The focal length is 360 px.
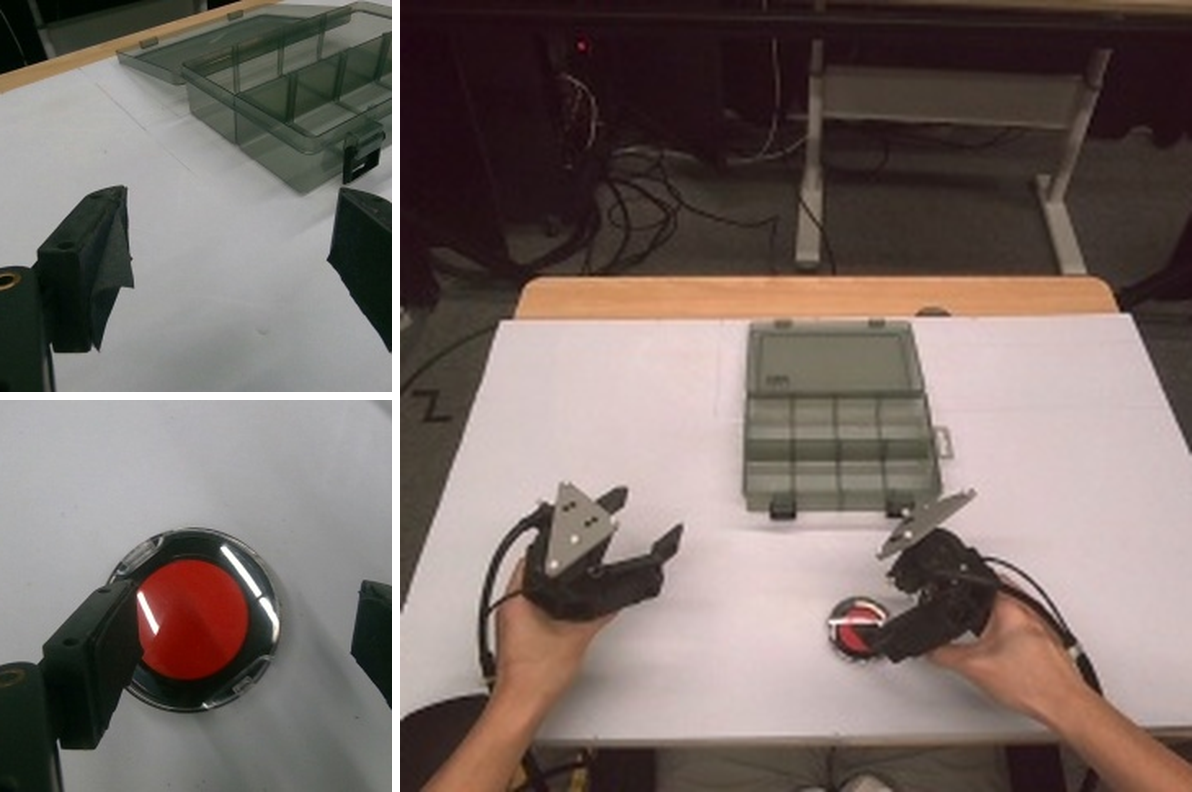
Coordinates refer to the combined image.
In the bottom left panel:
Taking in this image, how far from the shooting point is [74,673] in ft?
0.216

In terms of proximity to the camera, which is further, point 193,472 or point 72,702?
point 193,472

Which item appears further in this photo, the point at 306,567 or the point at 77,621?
the point at 306,567

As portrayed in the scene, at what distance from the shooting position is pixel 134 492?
141 mm

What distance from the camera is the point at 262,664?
11.3 centimetres

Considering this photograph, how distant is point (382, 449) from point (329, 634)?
0.073 metres

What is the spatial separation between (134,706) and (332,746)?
0.217ft

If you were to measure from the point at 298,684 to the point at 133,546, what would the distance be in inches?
3.06

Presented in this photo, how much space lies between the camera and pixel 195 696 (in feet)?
0.373

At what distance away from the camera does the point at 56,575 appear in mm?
138

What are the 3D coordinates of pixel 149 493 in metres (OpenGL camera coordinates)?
(-0.018, 0.040, -0.140)

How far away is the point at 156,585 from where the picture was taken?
4.88 inches

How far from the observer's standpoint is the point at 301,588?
0.122 meters

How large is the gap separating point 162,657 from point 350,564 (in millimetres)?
72

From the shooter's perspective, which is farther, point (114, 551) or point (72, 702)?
point (114, 551)

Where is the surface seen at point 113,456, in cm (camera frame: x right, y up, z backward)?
(-3.3, 5.7, -14.6)

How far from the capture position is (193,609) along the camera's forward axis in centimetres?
12.0
